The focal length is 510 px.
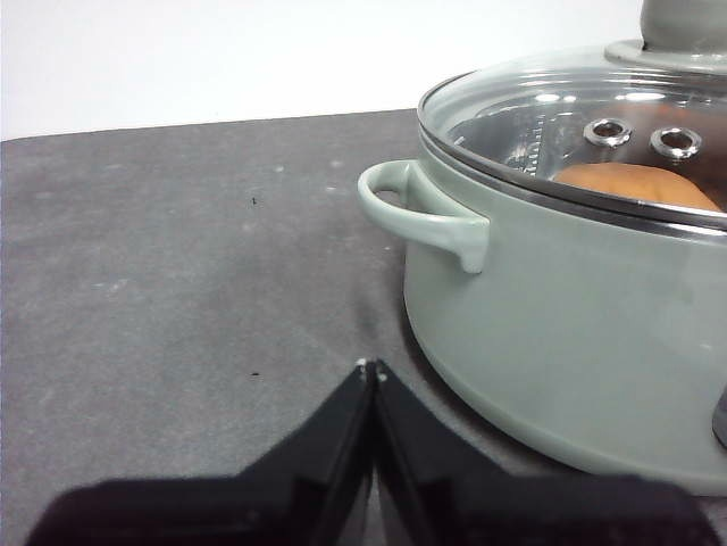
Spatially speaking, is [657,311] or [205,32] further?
[205,32]

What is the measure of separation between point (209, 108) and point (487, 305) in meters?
0.616

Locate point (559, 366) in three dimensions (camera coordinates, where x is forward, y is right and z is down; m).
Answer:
(0.209, 0.076, 0.038)

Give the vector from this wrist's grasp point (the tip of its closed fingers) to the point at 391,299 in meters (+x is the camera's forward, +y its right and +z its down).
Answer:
(0.237, 0.014, -0.008)

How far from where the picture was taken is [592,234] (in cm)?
18.0

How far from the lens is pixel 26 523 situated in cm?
23.2

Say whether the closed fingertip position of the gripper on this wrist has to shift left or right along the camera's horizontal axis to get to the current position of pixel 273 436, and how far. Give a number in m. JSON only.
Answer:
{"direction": "left", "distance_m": 0.052}

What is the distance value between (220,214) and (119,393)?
0.735ft

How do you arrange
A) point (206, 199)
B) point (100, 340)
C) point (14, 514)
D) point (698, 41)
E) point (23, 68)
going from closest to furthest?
point (698, 41)
point (14, 514)
point (100, 340)
point (206, 199)
point (23, 68)

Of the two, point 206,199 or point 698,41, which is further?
point 206,199

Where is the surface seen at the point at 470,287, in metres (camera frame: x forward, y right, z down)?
(0.224, 0.043, 0.006)

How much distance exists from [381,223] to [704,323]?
12.3 cm

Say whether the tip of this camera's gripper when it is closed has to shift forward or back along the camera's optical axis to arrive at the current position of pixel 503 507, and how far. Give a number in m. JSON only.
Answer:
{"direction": "back", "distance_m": 0.080}

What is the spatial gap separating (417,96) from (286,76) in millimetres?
193

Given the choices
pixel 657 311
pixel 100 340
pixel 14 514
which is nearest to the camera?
pixel 657 311

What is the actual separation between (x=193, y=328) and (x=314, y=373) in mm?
94

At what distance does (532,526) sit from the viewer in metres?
0.052

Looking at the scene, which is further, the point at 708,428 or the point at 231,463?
the point at 231,463

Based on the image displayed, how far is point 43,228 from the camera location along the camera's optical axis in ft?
1.526

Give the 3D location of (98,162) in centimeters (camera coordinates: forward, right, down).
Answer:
(60.3, -31.8, -13.0)

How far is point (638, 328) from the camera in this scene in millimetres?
185

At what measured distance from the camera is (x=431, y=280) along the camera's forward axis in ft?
0.825

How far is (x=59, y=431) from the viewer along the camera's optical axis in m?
0.274

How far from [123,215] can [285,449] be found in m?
0.460

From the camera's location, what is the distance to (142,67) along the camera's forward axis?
671mm

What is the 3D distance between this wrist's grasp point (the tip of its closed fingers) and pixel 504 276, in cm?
9.6

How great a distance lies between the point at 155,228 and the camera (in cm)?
46.3
